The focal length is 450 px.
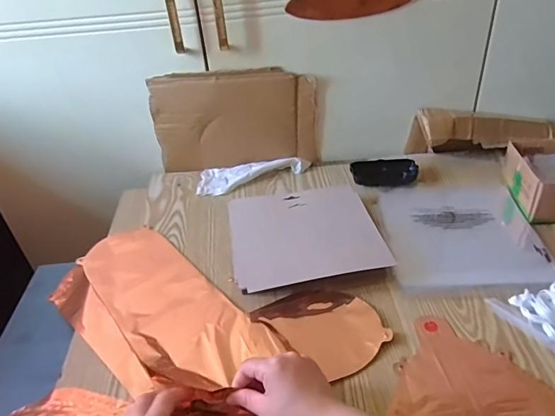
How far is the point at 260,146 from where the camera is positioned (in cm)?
82.5

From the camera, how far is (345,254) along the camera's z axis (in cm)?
60.6

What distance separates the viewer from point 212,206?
748 millimetres

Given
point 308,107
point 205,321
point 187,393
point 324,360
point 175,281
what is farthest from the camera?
point 308,107

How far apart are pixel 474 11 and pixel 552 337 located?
1.709ft

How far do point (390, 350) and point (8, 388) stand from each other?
18.36 inches

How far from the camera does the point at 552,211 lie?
645mm

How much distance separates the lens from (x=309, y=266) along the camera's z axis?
59.4cm

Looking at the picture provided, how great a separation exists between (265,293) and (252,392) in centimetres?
16.7

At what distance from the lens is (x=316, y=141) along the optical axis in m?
0.824

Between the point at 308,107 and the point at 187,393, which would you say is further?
the point at 308,107

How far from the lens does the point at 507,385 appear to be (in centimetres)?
46.7

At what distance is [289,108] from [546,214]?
0.429m

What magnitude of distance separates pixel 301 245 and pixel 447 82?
0.450m

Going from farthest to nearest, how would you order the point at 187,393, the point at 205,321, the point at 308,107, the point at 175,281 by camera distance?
the point at 308,107 → the point at 175,281 → the point at 205,321 → the point at 187,393

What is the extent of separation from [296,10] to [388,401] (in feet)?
1.825

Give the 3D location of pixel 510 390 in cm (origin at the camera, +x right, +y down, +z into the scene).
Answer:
(23.9, 18.8, 46.4)

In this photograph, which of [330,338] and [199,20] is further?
[199,20]

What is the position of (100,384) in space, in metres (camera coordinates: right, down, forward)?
(-0.196, 0.195, 0.498)

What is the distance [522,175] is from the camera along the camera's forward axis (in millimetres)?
684

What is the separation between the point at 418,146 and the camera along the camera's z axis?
32.96 inches

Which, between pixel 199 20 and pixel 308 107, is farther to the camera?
pixel 308 107

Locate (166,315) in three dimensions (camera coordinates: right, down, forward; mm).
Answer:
(-140, 135, 564)
